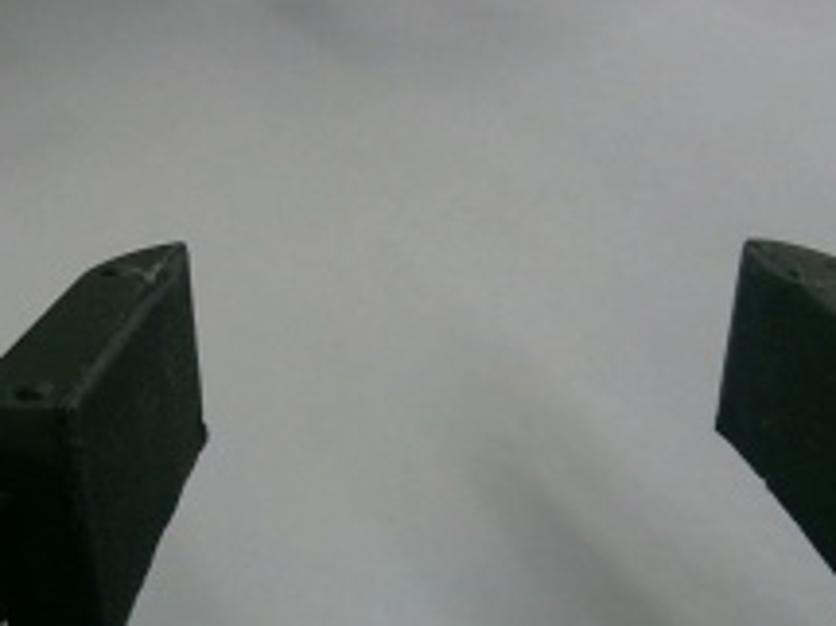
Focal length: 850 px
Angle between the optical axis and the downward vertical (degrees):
39
